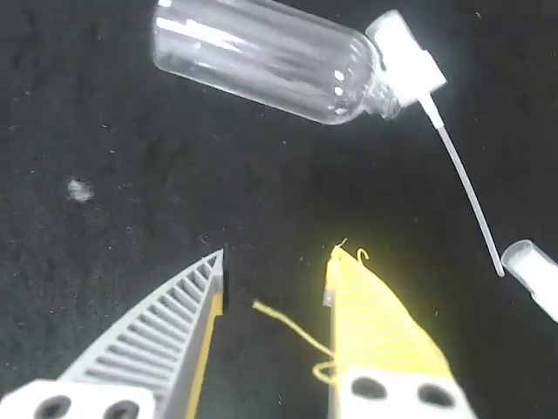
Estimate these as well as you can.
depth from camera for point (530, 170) 0.206 m
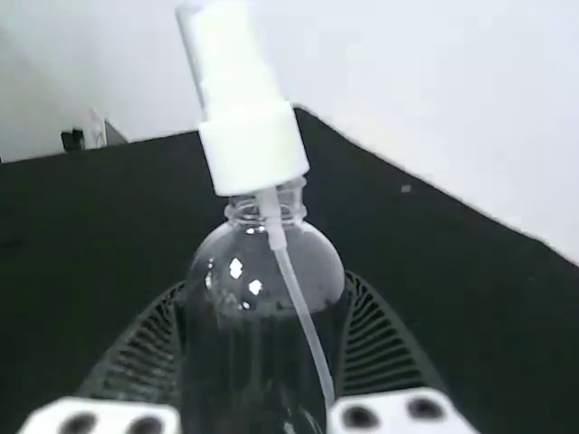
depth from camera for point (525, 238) 0.321 m
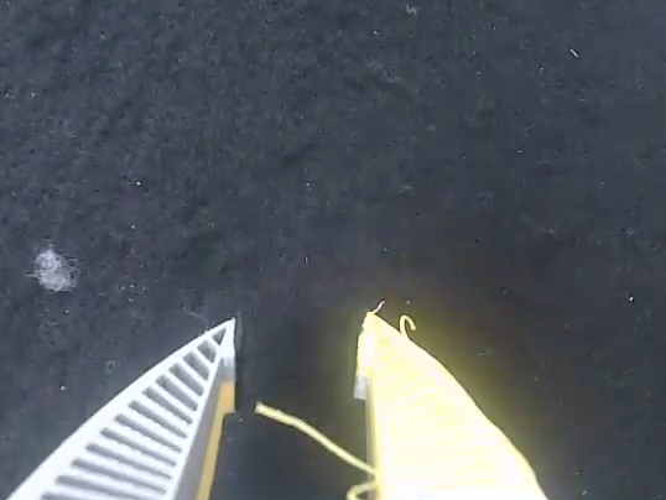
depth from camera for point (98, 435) 0.093 m
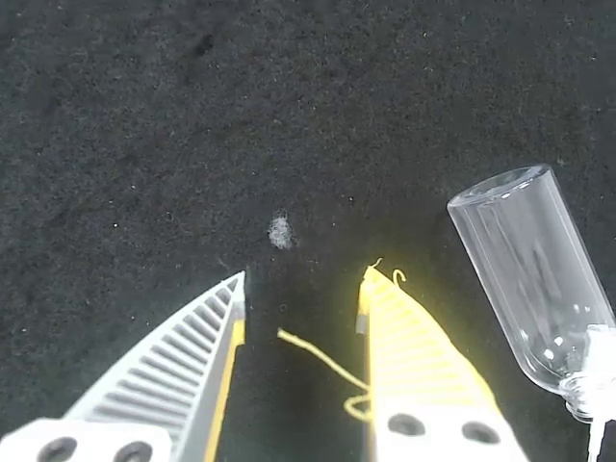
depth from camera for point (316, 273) 0.177 m
